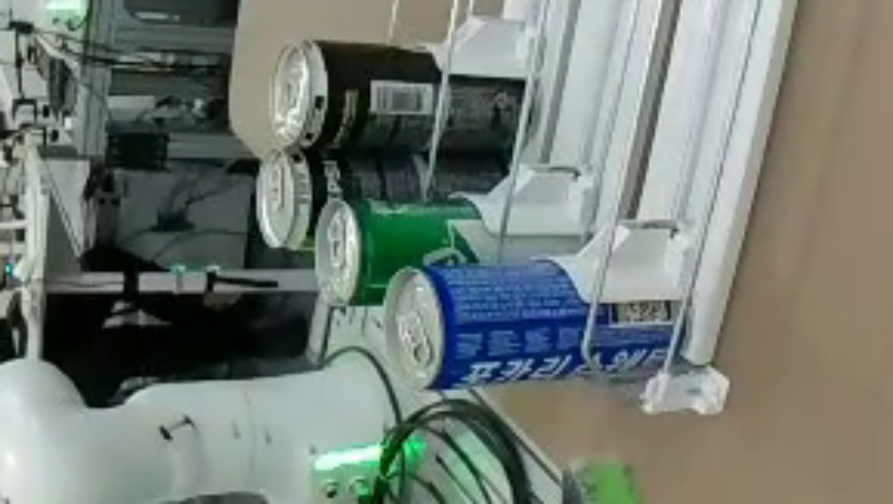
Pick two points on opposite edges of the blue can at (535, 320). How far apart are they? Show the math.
Actual size ≈ 13.0 cm
Endpoints: (384, 330), (674, 312)
Apparent size = √((674 − 384)² + (330 − 312)²) = 291 px
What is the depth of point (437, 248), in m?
0.524
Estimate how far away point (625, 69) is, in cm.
53.9
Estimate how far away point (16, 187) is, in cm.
284.5
